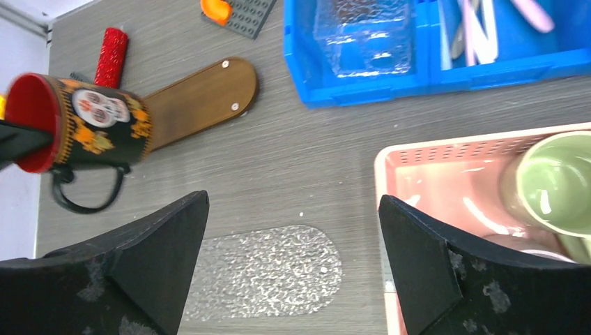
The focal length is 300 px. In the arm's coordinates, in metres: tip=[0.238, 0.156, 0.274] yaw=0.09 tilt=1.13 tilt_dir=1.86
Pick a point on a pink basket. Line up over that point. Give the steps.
Pink basket: pixel (440, 174)
Where the gripper would land: (373, 220)
Offset right in the image ≈ 0.082 m
Offset up in the image ≈ 0.053 m
Image right, in the arm's axes = (cos(yaw), sin(yaw)) = (cos(0.09), sin(0.09)) = (0.996, 0.090)
Image up, in the arm's axes = (-sin(yaw), cos(yaw)) = (-0.090, 0.996)
Move = offset right * image right + offset up * image up = 0.082 * (0.996, 0.090) + 0.053 * (-0.090, 0.996) = (0.077, 0.060) m
New position = tip + move = (0.238, 0.156) + (0.077, 0.060) = (0.315, 0.216) m
Distance to move = sqrt(0.077^2 + 0.060^2) = 0.098 m
Already lined up (within 0.02 m)? 0.098 >= 0.02, so no
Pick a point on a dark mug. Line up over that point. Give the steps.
Dark mug: pixel (95, 118)
Where the gripper would land: (373, 220)
Offset right in the image ≈ -0.264 m
Offset up in the image ≈ 0.106 m
Image right, in the arm's axes = (cos(yaw), sin(yaw)) = (cos(0.09), sin(0.09)) = (0.996, 0.090)
Image up, in the arm's axes = (-sin(yaw), cos(yaw)) = (-0.090, 0.996)
Move = offset right * image right + offset up * image up = -0.264 * (0.996, 0.090) + 0.106 * (-0.090, 0.996) = (-0.272, 0.082) m
New position = tip + move = (0.238, 0.156) + (-0.272, 0.082) = (-0.034, 0.238) m
Distance to move = sqrt((-0.272)^2 + 0.082^2) = 0.284 m
Already lined up (within 0.02 m)? 0.284 >= 0.02, so no
